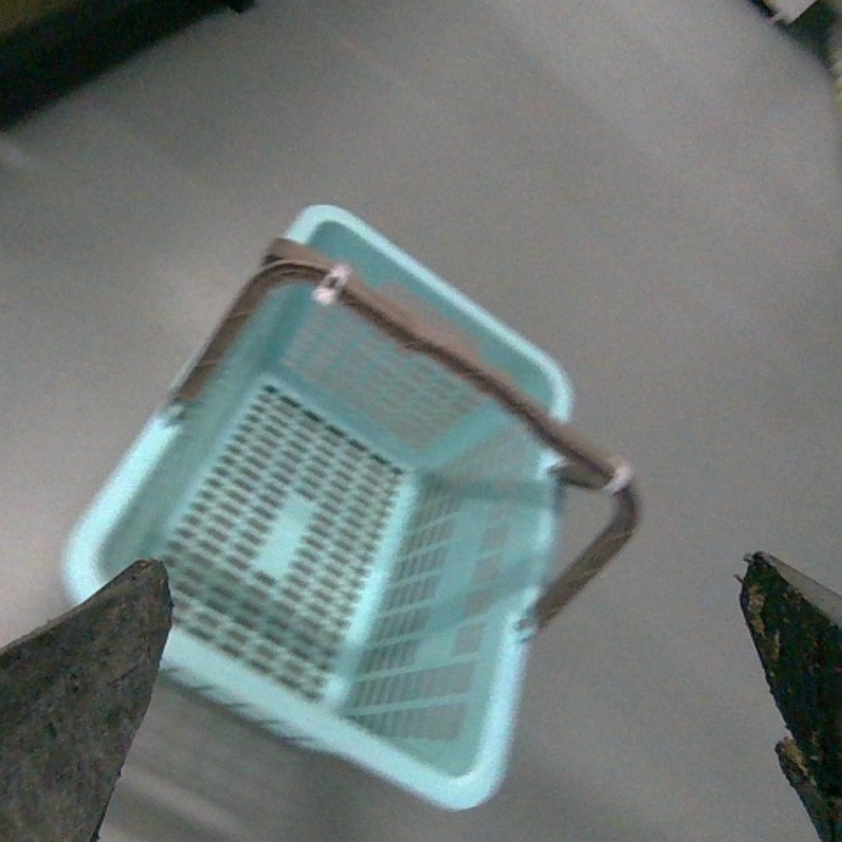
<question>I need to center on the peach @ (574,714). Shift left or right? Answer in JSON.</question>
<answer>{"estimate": null}</answer>
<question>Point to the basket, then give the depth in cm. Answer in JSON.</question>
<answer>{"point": [472, 772], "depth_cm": 40.3}</answer>
